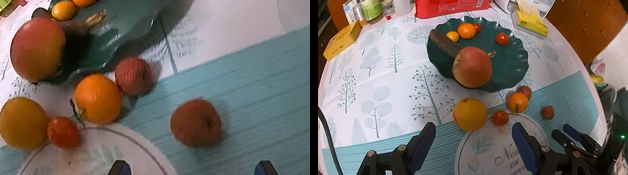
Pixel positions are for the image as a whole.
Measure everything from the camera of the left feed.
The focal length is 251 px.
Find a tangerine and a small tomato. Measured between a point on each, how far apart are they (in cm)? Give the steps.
Tangerine: at (98, 99), depth ~ 17.8 cm
Small tomato: at (63, 132), depth ~ 18.6 cm
Offset in the image plane ~ 4.5 cm
Depth offset = 18.6 - 17.8 = 0.8 cm
Straight-line distance = sqrt(offset in the image plane**2 + depth offset**2) = sqrt(4.5**2 + 0.8**2) = 4.6 cm
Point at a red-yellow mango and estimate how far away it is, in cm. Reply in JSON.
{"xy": [37, 50], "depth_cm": 20.3}
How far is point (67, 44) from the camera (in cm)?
25.6
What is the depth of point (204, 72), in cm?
20.2
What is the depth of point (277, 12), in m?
0.216
